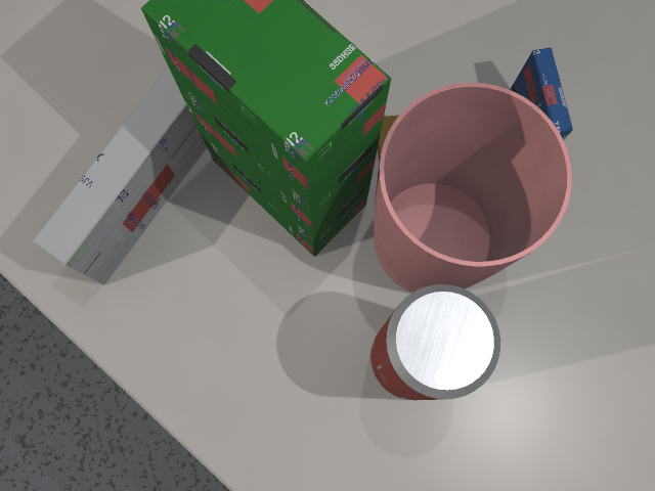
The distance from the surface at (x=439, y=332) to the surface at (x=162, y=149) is 8 in.
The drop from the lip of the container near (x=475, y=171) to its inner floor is 5 in.
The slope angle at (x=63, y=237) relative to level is 0°.
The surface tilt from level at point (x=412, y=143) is 88°.
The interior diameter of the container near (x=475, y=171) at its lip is 3 in.
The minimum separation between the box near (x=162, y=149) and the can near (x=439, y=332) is 6 in.
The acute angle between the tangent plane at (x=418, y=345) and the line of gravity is 90°.
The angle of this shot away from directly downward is 12°.
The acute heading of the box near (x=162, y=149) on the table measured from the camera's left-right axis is 56°.
